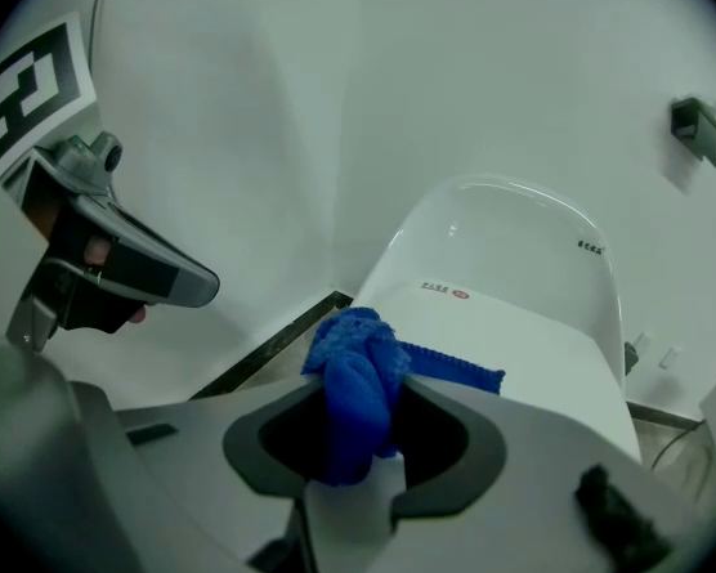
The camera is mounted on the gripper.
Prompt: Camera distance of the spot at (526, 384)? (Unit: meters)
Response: I'd say 0.137 m.

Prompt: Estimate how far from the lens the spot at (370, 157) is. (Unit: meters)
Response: Around 0.562 m.

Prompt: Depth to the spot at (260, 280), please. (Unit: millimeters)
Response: 551 mm or so.

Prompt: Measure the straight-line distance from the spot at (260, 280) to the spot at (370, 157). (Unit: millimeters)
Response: I'd say 521 mm.

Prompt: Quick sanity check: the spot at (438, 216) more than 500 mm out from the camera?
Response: no

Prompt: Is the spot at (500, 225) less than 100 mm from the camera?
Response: no

